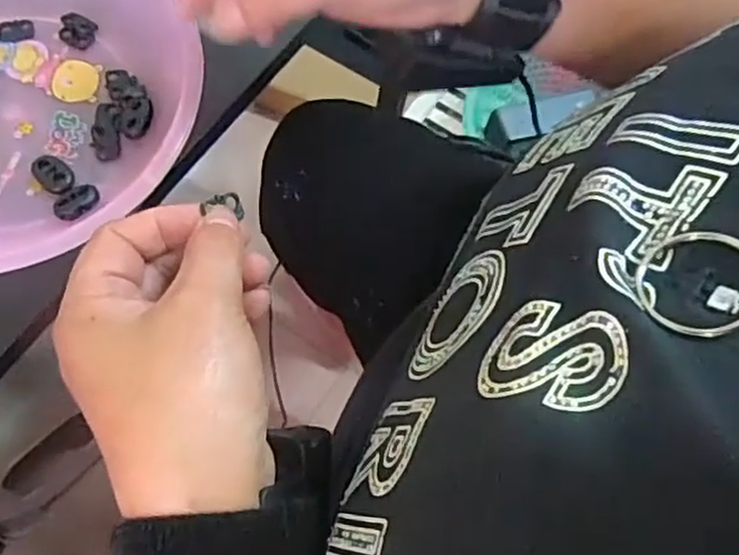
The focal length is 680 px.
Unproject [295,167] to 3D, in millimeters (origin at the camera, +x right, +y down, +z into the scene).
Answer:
(-66, -95, 594)

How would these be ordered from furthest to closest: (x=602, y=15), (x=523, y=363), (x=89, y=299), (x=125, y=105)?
(x=125, y=105) → (x=602, y=15) → (x=89, y=299) → (x=523, y=363)

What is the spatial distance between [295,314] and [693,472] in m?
0.921

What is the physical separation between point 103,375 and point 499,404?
0.389 feet

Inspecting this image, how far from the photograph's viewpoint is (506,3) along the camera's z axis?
0.291m

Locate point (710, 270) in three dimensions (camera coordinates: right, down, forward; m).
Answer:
(0.085, -0.002, 0.181)

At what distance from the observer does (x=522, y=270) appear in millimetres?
212

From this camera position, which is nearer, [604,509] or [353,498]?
[604,509]

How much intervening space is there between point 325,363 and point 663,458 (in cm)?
89.0

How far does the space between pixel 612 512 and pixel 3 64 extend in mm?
341

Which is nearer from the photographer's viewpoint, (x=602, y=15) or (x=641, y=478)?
(x=641, y=478)

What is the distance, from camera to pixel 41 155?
1.050 ft

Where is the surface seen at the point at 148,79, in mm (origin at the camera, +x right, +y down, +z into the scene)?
(-111, -99, 336)

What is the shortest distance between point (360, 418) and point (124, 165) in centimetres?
17.1

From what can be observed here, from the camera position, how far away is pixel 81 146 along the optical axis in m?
0.326

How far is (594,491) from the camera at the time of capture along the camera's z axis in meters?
0.155

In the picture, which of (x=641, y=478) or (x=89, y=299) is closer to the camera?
(x=641, y=478)

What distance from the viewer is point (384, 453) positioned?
8.27 inches

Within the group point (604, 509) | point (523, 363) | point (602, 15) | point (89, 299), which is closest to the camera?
point (604, 509)

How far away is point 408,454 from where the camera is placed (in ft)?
0.641

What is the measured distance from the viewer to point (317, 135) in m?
0.579

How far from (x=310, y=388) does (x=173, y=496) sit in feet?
2.680

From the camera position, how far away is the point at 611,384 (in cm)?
16.5
